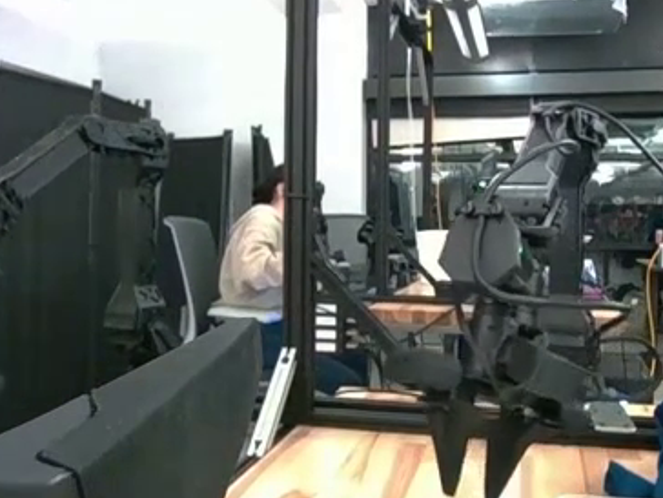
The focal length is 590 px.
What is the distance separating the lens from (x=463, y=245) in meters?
0.443

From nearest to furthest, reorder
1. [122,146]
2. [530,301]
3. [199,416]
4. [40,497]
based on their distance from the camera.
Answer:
[40,497] → [199,416] → [530,301] → [122,146]

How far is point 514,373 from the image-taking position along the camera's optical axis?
435 mm

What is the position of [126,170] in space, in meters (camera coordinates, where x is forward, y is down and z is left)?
(0.984, -0.122, 0.314)

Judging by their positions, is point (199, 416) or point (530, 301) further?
point (530, 301)

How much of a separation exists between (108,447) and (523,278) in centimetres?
40.5

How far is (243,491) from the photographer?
63.6 centimetres

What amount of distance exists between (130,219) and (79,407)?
973mm

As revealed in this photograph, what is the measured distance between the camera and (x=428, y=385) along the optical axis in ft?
1.450

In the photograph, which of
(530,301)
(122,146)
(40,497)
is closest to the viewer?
(40,497)

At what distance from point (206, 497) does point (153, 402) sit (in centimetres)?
2.1

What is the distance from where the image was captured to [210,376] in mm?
90

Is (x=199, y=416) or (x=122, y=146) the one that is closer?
(x=199, y=416)

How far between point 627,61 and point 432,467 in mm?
4212

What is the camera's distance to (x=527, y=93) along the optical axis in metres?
4.331

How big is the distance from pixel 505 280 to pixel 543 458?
36.4cm

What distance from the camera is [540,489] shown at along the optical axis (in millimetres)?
604

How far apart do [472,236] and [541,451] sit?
39.7 centimetres

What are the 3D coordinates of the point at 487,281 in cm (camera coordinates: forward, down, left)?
(42.1, 2.4, -11.3)

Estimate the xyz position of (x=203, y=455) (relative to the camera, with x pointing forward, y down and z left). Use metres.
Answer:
(0.089, 0.030, 0.018)

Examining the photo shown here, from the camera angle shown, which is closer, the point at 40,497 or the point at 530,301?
the point at 40,497

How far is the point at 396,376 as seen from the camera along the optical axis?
0.455 m

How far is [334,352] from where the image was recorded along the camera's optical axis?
92.8cm
